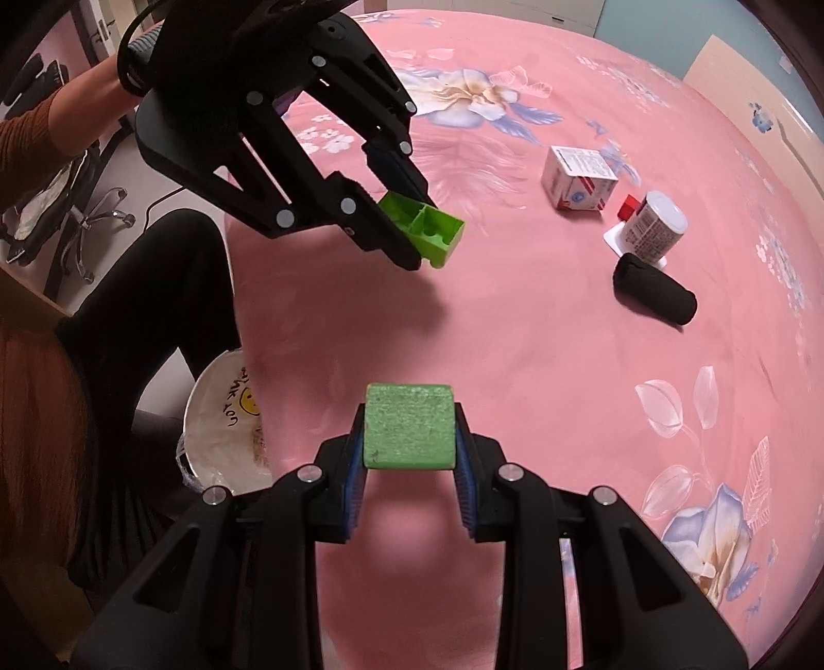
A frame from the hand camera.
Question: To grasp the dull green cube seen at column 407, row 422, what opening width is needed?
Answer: Around 2.9 cm across.

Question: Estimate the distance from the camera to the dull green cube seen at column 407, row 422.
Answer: It's roughly 9.8 cm from the lens.

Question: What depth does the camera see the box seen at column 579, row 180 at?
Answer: Looks like 20.8 cm.

